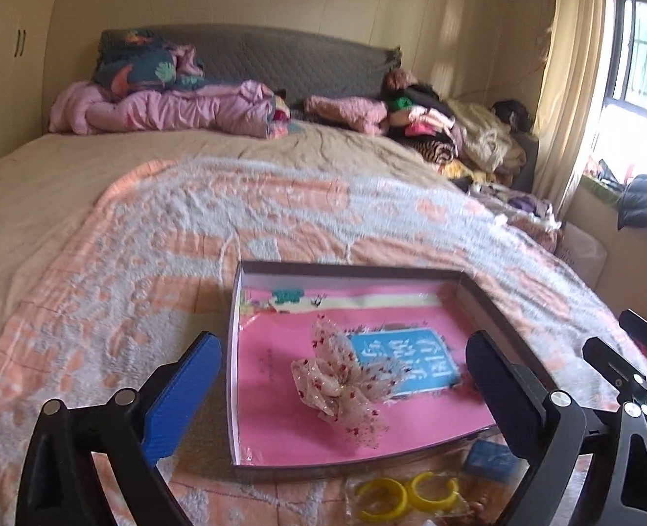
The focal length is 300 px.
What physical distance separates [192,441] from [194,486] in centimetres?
3.8

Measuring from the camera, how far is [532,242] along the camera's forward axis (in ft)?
2.133

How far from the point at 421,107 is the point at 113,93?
1.658 metres

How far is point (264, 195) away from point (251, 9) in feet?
6.383

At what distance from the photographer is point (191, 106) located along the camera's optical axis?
1050 millimetres

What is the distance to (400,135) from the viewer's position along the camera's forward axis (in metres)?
1.618

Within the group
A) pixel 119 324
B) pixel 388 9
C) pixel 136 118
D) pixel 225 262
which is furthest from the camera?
pixel 388 9

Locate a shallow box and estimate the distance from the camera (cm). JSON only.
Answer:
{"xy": [233, 362], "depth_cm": 23.1}

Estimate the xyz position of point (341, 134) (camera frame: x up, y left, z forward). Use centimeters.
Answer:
(64.6, -8.5, 142.7)

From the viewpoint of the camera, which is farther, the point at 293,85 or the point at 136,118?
the point at 293,85

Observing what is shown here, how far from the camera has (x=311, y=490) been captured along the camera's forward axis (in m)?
0.168

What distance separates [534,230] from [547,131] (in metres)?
0.817

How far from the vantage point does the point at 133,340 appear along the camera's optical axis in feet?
0.795

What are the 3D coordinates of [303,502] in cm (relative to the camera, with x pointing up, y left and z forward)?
(-16.5, 1.7, 15.9)

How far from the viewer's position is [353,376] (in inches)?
9.05

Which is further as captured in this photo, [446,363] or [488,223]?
[488,223]

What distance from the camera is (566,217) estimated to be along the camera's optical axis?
140.1cm

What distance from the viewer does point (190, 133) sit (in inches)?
40.80
